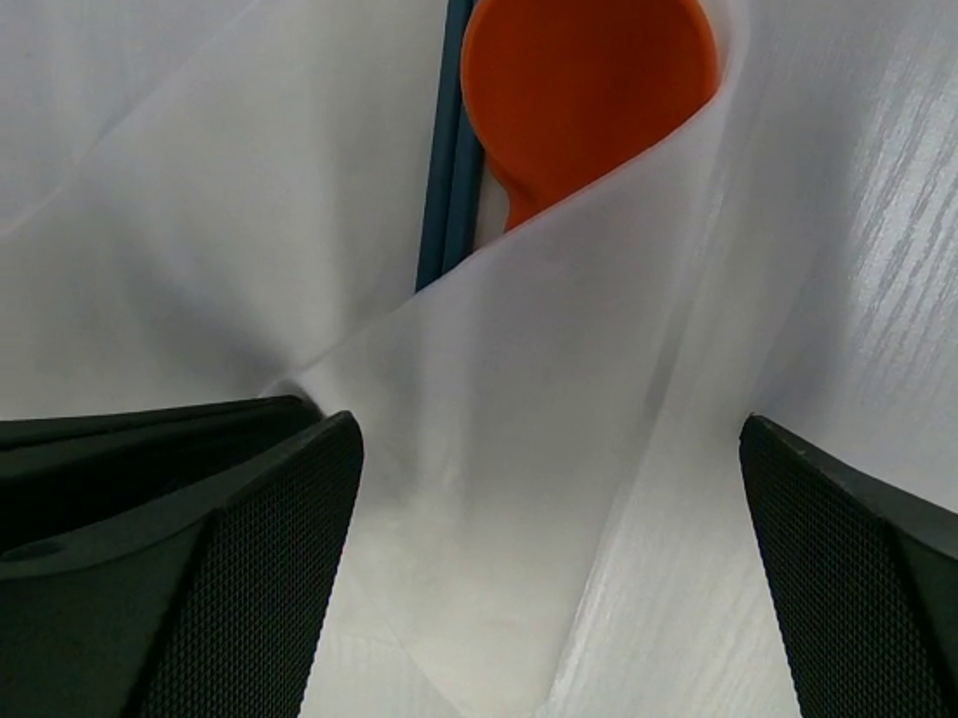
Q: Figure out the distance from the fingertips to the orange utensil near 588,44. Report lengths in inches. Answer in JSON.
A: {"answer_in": 3.1}
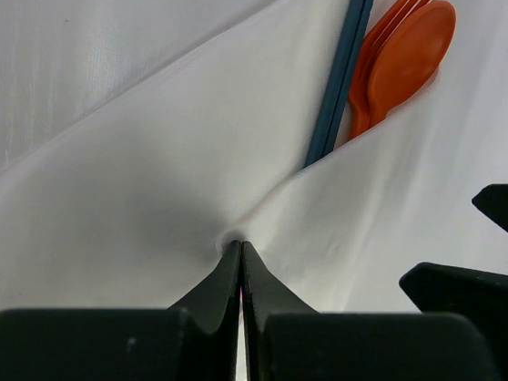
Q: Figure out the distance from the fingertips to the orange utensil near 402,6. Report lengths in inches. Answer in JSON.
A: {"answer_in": 4.8}
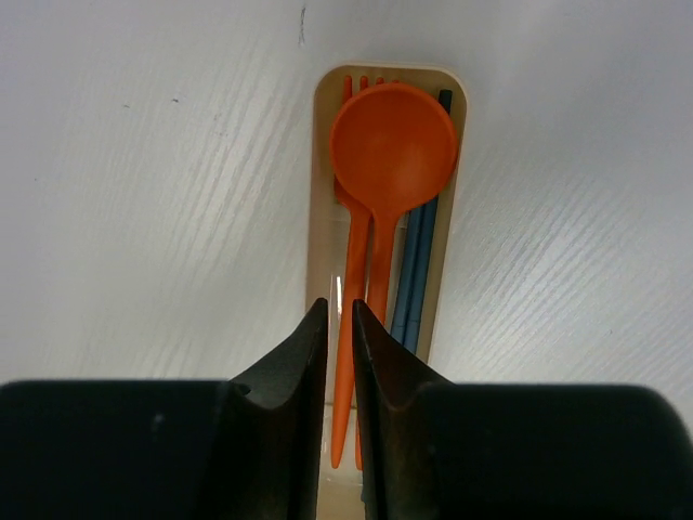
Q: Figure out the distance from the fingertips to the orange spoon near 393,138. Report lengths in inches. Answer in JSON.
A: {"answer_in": 2.4}
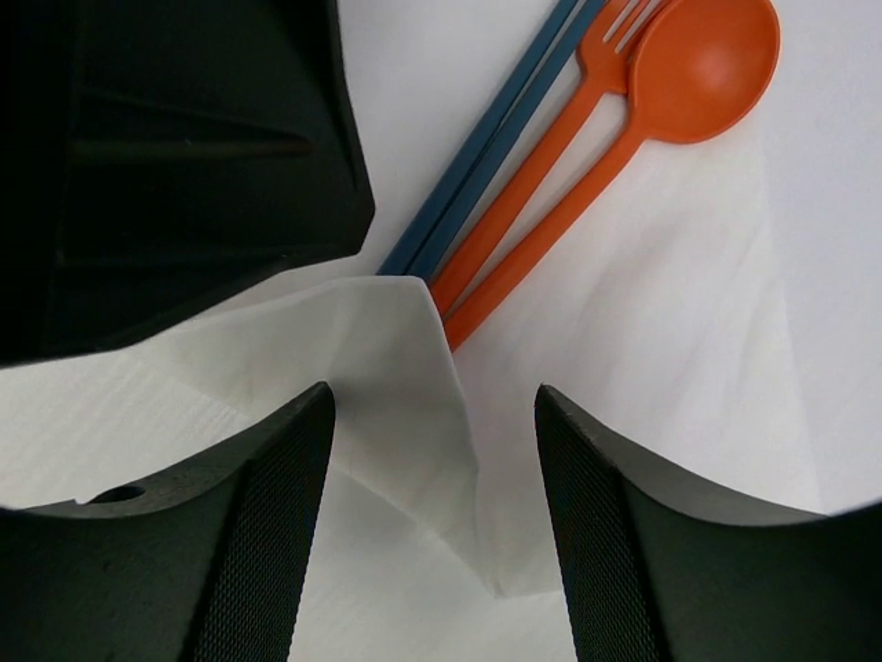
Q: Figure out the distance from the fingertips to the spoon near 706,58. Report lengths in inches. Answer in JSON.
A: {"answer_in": 4.9}
